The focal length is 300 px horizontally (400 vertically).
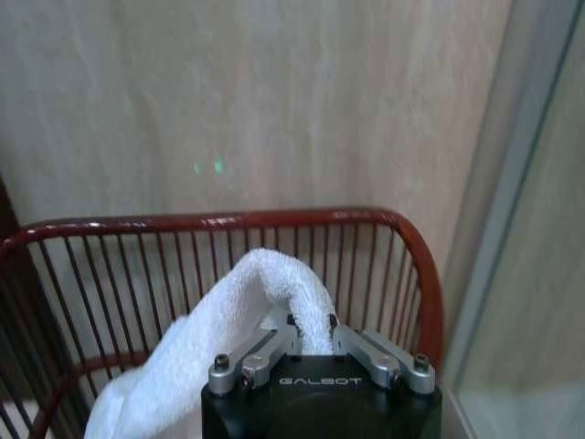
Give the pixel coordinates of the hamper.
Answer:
[229,220]

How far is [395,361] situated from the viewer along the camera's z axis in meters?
0.127

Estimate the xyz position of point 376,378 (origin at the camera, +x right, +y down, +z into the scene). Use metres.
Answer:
(0.034, 0.048, 0.124)

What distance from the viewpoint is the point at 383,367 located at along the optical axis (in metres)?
0.123

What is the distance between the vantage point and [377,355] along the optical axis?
0.133 meters

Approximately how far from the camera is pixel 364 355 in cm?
13.6

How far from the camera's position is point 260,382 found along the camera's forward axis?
125 mm

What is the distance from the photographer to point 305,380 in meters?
0.128

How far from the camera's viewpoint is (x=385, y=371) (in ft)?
0.400

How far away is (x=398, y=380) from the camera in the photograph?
122 mm

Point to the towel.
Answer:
[247, 303]
